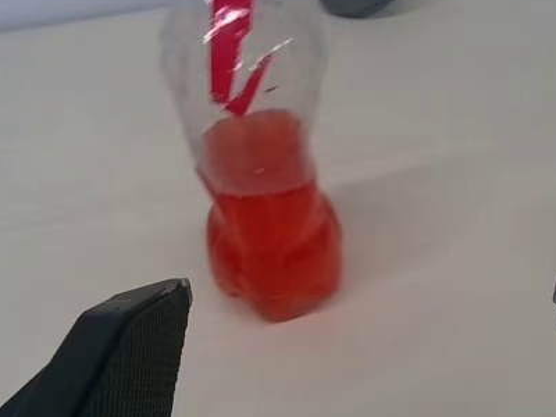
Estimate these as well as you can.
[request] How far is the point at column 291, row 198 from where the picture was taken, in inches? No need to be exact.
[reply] Looks like 8in.
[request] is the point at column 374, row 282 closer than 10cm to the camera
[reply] no
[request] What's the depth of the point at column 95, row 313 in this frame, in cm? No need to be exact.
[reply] Estimated at 8cm.
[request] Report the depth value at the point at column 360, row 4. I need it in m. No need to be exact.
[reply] It's roughly 0.48m from the lens.
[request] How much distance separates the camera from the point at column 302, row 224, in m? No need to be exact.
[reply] Estimated at 0.21m.
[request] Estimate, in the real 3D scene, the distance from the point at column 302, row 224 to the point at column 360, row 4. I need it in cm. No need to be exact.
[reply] I get 33cm.
